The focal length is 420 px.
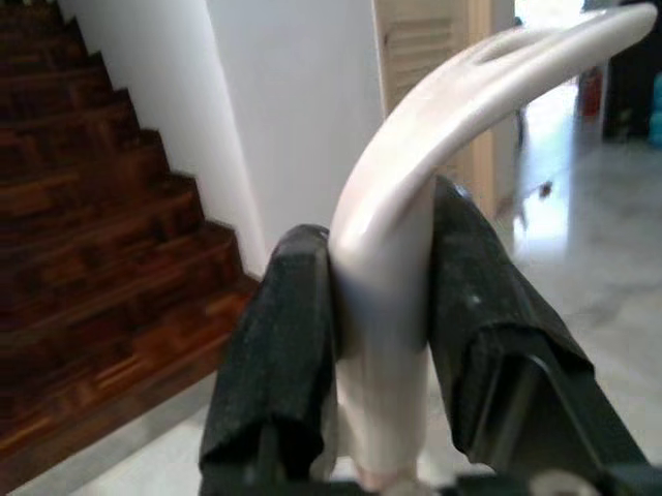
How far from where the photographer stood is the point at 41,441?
2.857 ft

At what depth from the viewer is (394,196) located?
6.5cm

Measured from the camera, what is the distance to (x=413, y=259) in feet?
0.23

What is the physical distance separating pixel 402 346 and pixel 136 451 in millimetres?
1135

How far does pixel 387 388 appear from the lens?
88 mm

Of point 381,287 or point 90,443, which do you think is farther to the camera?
point 90,443

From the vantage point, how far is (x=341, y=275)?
73 mm

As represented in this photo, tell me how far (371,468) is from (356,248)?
61mm

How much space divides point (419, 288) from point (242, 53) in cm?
103.6

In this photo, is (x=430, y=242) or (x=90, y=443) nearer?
(x=430, y=242)

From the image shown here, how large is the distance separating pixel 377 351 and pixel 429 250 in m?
0.02

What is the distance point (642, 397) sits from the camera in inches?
34.88

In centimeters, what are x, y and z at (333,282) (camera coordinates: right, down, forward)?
(0.1, 0.7, 7.5)

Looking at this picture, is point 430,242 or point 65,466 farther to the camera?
point 65,466

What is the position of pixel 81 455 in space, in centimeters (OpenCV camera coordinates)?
(-54.8, 46.8, 91.8)

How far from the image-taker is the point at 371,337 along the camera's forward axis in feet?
0.26

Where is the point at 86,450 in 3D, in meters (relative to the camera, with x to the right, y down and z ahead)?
(-0.540, 0.460, 0.923)

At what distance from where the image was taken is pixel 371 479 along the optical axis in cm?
10.0

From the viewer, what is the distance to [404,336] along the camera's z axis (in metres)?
0.08

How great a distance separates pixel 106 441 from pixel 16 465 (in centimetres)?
15.9

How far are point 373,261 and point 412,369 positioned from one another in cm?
3.0
